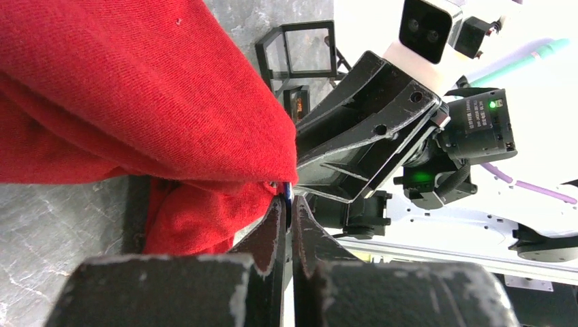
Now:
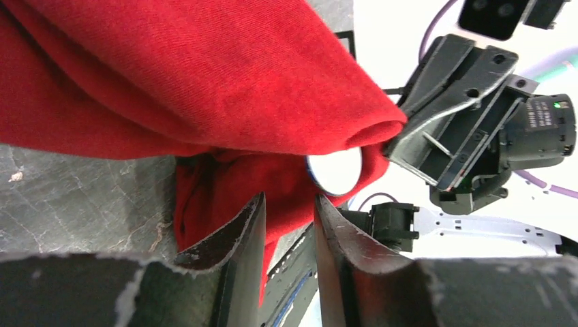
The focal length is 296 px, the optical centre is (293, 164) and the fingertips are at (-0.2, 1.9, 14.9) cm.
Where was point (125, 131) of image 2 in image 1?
[97, 155]
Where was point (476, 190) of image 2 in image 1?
[439, 187]
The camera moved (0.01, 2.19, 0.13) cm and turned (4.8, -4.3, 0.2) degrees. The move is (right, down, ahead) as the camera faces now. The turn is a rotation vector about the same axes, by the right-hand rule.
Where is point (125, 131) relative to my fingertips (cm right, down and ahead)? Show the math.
In image 1: (97, 155)
Lens distortion: small
Without the rotation = (97, 155) rotated by (-4.8, 4.3, -0.2) degrees = (127, 180)
Disparity in y = 180 - 131 = 49 px
Pixels from centre = 180 - 164 = 16 px
Depth = (focal length × move down - pixels from centre × move ahead) / disparity = (296 × 2.19 - 16 × 0.13) / 49 = (648.24 - 2.08) / 49 = 646.16 / 49 = 13.2 cm
Right of the camera = (x - centre x) × depth / focal length = (125 - 293) × 13.2 / 296 = -7.5 cm
Down from the camera = (y - centre y) × depth / focal length = (131 - 164) × 13.2 / 296 = -1.5 cm
Offset = (right, down, depth) - fingertips = (-7.5, -1.5, 13.2) - (-0.2, 1.9, 14.9) = (-7.3, -3.4, -1.7) cm
Would the fingertips close on that exact spot? no
